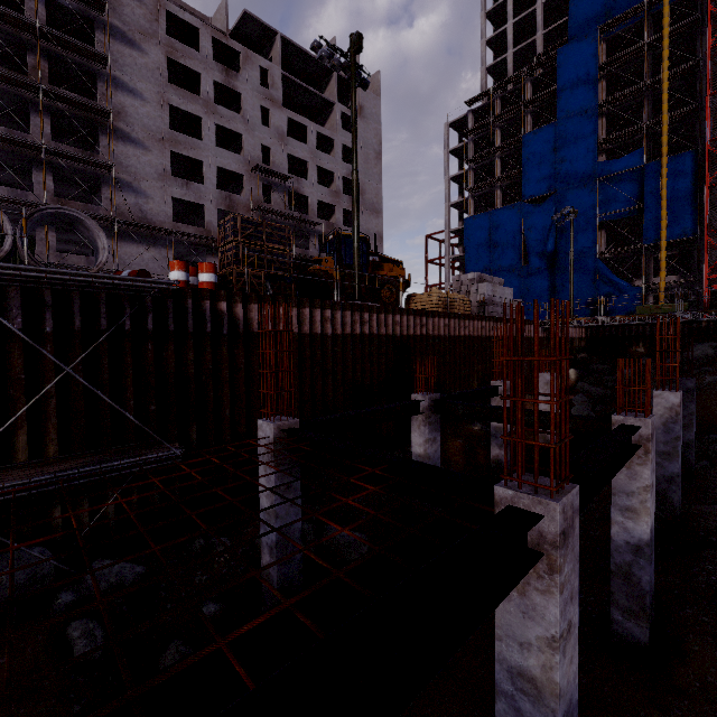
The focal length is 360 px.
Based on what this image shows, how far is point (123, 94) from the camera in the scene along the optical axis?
29016 mm

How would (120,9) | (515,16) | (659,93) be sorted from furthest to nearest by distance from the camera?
(515,16), (659,93), (120,9)

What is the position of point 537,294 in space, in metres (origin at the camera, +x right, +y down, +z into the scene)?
(21.84, -7.87, 43.81)

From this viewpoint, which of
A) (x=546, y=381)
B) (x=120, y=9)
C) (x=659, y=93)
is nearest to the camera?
(x=546, y=381)

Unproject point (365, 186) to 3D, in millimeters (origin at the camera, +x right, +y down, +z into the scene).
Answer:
(973, -22980, 47906)

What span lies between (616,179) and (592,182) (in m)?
2.22

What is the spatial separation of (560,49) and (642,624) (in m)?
55.8

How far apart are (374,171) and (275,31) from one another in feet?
59.4

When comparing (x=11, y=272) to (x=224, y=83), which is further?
(x=224, y=83)

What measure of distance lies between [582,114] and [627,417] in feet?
156

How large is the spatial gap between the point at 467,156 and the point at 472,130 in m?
5.96

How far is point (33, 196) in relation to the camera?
2536cm

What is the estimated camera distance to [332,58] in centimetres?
1582

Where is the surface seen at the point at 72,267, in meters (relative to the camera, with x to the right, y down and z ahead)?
(-20.66, -6.59, 25.88)

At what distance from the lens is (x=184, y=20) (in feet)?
106

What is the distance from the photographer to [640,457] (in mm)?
6801

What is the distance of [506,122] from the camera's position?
47.8 metres

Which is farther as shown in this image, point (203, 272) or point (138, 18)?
point (138, 18)

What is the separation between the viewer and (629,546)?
6977 mm

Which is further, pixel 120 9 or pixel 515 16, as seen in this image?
pixel 515 16

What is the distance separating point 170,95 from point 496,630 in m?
41.9

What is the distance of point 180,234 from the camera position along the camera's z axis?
31484mm

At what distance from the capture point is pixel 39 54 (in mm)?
24219
